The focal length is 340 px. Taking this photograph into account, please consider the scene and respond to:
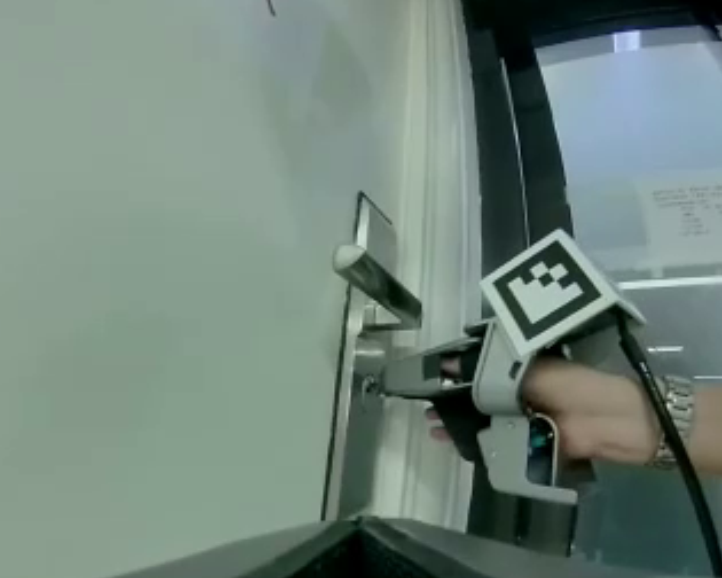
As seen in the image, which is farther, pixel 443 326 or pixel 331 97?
pixel 443 326

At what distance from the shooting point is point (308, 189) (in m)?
0.300

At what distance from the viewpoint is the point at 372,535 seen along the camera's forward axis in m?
0.084

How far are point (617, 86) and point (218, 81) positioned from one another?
1.091 metres

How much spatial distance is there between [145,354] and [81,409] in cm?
4.4

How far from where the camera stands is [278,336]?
250 millimetres

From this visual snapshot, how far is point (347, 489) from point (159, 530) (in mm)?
173

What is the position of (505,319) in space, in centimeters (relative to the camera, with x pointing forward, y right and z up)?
(20.4, 8.9, -1.7)

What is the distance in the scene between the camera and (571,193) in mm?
772

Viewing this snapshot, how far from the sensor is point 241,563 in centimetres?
6.5

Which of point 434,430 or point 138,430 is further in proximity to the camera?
point 434,430

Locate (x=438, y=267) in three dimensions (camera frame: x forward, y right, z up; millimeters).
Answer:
(436, 98, 29)

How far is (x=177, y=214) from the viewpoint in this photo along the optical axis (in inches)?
7.62

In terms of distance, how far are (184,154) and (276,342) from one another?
0.141 meters

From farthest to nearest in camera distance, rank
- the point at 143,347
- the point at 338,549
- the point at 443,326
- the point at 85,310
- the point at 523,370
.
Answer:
the point at 443,326
the point at 523,370
the point at 143,347
the point at 85,310
the point at 338,549

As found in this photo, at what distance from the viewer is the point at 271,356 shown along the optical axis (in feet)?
0.790

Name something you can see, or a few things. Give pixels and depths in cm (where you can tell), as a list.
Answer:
- black cable (702, 512)
- lock plate (361, 375): 31.4 cm

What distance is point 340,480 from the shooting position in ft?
0.888
